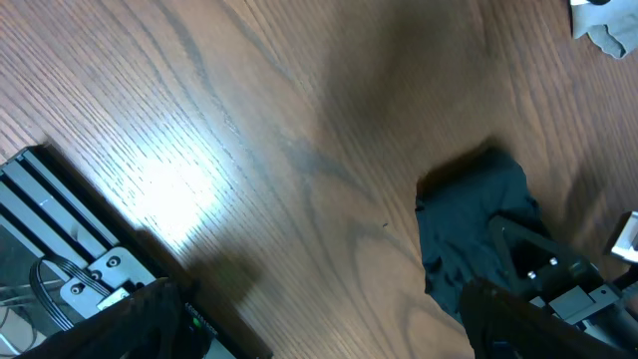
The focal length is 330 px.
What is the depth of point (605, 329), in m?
0.252
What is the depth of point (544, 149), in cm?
35.8
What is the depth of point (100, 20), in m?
0.267
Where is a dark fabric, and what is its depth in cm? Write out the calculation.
Position in the image: (488, 192)
Edge pixels: (443, 185), (505, 277)
Apparent size = √((505 - 443)² + (277 - 185)²) = 111 px
Actual size ≈ 10.8 cm
Depth = focal length × actual size / apparent size = 330 × 10.8 / 111 = 32.1 cm
